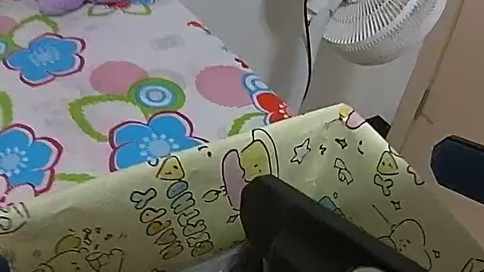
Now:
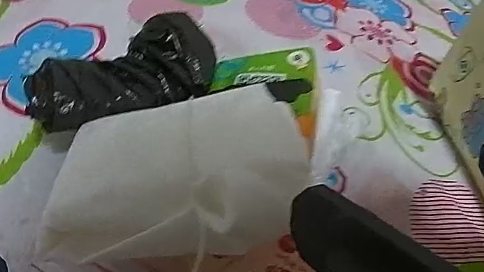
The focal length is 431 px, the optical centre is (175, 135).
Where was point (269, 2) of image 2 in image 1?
out of view
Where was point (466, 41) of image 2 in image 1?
out of view
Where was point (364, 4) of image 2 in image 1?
out of view
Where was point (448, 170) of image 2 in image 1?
out of view
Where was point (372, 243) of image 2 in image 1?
on the gripper
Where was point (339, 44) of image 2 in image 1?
out of view
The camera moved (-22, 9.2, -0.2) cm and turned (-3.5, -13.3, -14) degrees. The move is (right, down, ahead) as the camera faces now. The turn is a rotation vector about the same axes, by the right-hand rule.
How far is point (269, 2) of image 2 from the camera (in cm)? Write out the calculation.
Match in image 1: out of view, so can't triangulate
Depth ≈ 31.7 cm
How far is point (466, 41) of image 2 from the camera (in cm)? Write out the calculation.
Match in image 1: out of view, so can't triangulate
Depth ≈ 19.6 cm
